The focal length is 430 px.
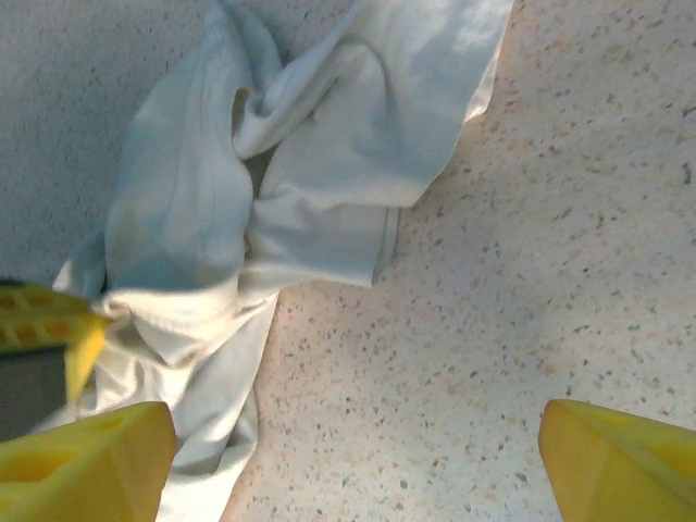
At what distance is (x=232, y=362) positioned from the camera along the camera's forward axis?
222 mm

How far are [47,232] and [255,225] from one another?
202 mm

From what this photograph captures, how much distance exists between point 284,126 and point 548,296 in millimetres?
139

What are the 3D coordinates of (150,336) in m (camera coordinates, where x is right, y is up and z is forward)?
(-0.092, -0.033, 0.196)

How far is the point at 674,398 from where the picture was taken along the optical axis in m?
0.151

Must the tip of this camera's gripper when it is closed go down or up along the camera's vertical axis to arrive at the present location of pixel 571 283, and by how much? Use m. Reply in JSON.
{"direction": "up", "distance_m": 0.027}

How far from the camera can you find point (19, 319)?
17.0 cm

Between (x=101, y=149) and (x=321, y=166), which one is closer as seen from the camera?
(x=321, y=166)

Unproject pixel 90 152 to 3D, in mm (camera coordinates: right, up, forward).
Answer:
(-180, 79, 294)

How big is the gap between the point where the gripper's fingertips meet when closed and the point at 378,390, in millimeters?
106

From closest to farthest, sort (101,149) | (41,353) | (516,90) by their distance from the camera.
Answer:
(41,353)
(516,90)
(101,149)

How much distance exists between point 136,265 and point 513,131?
209 mm

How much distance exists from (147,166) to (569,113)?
0.701 ft

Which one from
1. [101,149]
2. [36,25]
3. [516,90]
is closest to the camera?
[516,90]

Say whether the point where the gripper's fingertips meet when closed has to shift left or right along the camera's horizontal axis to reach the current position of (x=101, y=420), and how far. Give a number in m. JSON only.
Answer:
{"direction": "left", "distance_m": 0.050}

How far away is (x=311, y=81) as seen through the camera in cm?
19.1

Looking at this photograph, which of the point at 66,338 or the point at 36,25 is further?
the point at 36,25

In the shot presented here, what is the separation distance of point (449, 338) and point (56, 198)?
0.294 m

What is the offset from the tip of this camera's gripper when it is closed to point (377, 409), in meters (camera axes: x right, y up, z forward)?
(0.012, -0.032, 0.102)

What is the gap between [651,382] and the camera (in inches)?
6.08

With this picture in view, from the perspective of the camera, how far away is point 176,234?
0.744 ft

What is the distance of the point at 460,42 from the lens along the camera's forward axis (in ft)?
0.622

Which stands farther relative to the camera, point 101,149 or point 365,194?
point 101,149

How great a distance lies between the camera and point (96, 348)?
0.187m

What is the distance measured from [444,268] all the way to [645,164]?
0.086m

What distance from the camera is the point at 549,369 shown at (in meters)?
0.168

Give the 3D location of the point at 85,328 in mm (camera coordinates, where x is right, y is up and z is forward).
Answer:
(-114, -28, 183)
